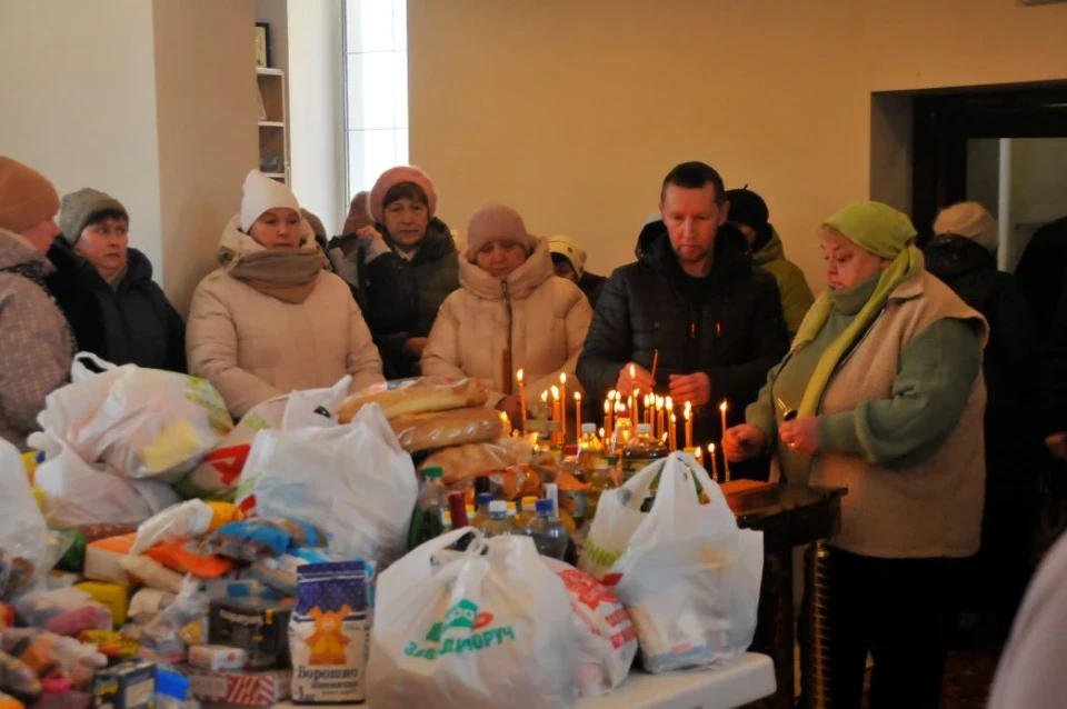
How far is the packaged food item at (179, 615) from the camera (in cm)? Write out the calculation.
Edge pixels: (207, 595), (150, 658)
Actual size ≈ 13.6 cm
Size in the image = √((207 − 150)² + (658 − 595)²) = 85 px
Focal length ≈ 1350 px
Distance = focal length × actual size ÷ size in the image = 1350 × 13.6 ÷ 85 = 216.0 cm
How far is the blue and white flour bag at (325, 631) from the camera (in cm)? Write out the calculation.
Edge pixels: (331, 561), (327, 704)
Actual size ≈ 21.9 cm
Size in the image = √((331 − 327)² + (704 − 561)²) = 143 px
Distance = focal length × actual size ÷ size in the image = 1350 × 21.9 ÷ 143 = 206.7 cm
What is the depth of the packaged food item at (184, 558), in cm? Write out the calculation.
Edge pixels: (152, 546), (225, 574)
Actual size ≈ 13.2 cm
Size in the image = √((225 − 152)² + (574 − 546)²) = 78 px
Distance = focal length × actual size ÷ size in the image = 1350 × 13.2 ÷ 78 = 228.5 cm
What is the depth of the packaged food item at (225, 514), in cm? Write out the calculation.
Edge pixels: (211, 516), (245, 516)
Actual size ≈ 6.2 cm
Size in the image = 245 − 211 = 34 px
Distance = focal length × actual size ÷ size in the image = 1350 × 6.2 ÷ 34 = 246.2 cm
